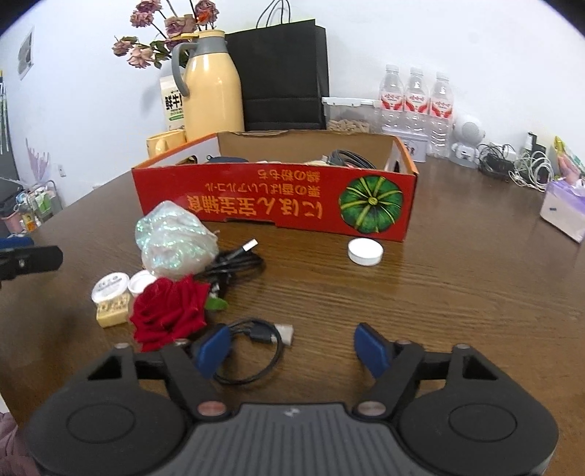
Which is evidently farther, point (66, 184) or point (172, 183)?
point (66, 184)

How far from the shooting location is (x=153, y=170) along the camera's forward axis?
0.273 m

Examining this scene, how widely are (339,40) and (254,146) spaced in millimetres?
408

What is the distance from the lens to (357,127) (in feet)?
1.722

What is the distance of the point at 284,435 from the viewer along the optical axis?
1.86 inches

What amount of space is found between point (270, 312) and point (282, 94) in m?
0.566

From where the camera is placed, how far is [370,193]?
231mm

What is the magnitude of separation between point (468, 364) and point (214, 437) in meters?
0.081

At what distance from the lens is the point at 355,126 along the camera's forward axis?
0.524 metres

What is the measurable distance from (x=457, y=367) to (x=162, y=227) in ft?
0.656

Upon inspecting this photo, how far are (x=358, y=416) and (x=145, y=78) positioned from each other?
1119 mm

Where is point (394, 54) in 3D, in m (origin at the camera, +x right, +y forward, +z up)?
(0.251, 0.489, 0.521)

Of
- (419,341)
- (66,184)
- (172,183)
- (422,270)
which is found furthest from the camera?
(66,184)

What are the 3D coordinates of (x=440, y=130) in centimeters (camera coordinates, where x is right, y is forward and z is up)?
(35.5, 52.7, 32.5)

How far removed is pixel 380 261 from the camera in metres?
0.230

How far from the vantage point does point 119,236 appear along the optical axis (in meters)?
0.292

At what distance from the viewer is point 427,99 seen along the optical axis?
0.502 meters

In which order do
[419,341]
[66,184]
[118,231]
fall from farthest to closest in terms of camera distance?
1. [66,184]
2. [118,231]
3. [419,341]

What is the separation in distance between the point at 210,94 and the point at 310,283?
49.1cm

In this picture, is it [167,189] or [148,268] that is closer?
[148,268]

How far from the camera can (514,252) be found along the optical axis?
0.237 m

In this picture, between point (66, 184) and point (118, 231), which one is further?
point (66, 184)

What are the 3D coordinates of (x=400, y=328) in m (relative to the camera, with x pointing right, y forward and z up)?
(0.072, 0.169, -0.043)
